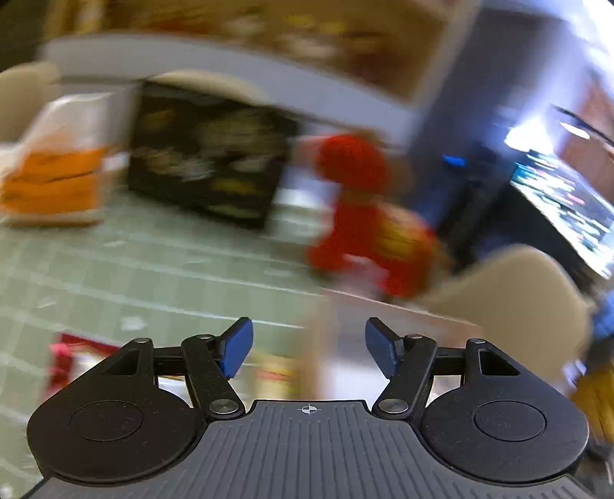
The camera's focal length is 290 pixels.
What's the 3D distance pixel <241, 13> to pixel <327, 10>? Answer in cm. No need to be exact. 37 centimeters
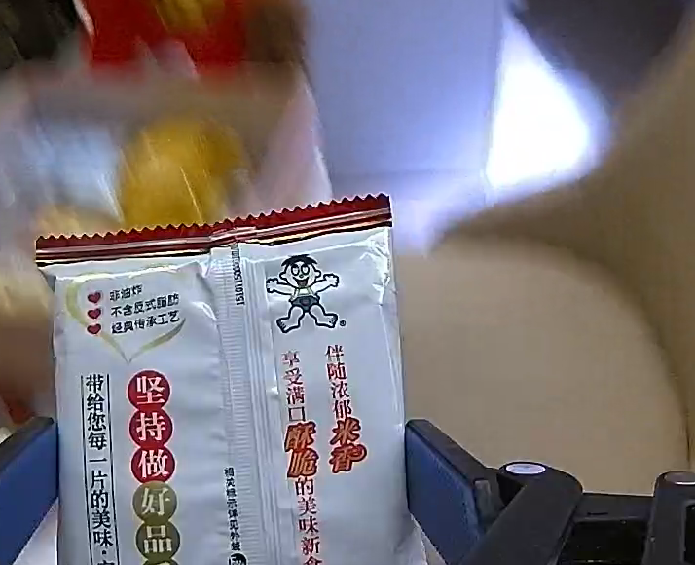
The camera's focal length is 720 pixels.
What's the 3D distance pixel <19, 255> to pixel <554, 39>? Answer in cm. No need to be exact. 219 centimeters
